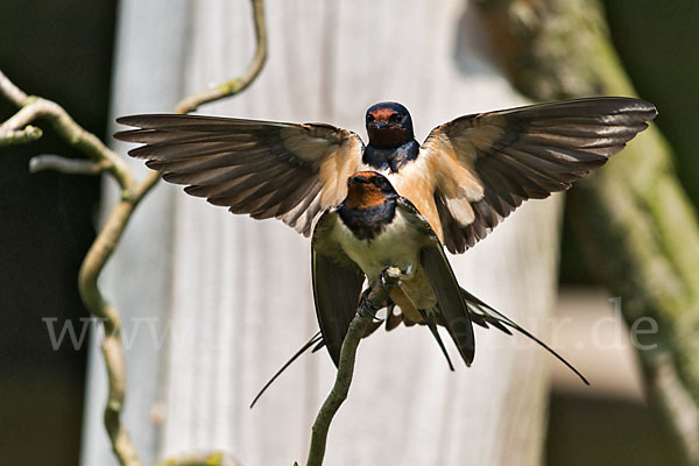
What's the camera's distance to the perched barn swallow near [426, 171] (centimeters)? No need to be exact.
71cm
